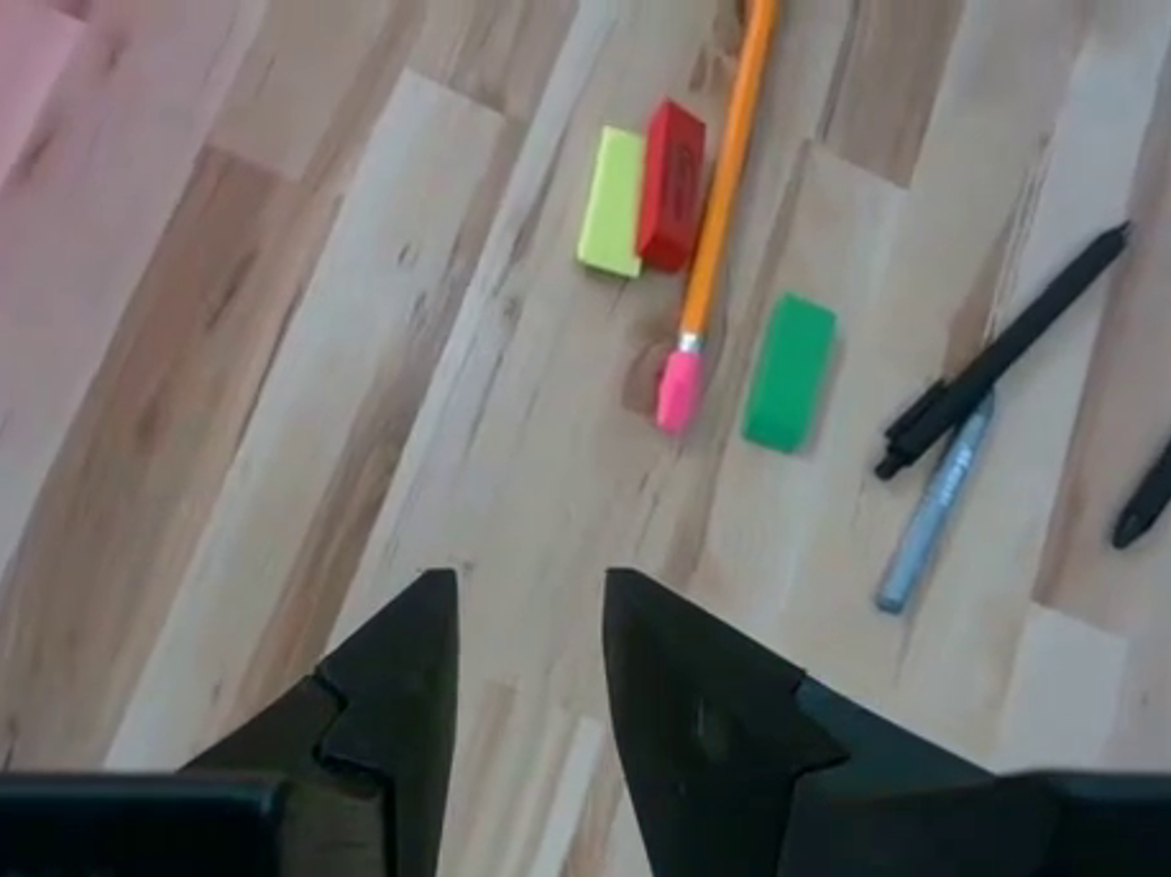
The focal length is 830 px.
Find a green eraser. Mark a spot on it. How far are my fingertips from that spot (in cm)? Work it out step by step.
Where the fingertips would meet: pixel (545, 613), depth ≈ 11.0 cm
Green eraser: pixel (788, 377), depth ≈ 27.0 cm
Forward = object depth - fingertip depth = 27.0 - 11.0 = 16.0 cm
Right of the fingertips ≈ 9.4 cm
Down from the fingertips ≈ -4.9 cm
Straight-line distance = sqrt(forward^2 + right^2 + down^2) = sqrt(16.0^2 + 9.4^2 + (-4.9)^2) = 19.2 cm
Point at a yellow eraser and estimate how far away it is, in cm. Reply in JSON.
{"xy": [612, 203], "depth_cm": 26.6}
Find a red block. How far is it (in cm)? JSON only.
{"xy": [673, 182], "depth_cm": 26.0}
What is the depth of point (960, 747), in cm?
27.7
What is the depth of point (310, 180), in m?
0.251
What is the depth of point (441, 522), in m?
0.250
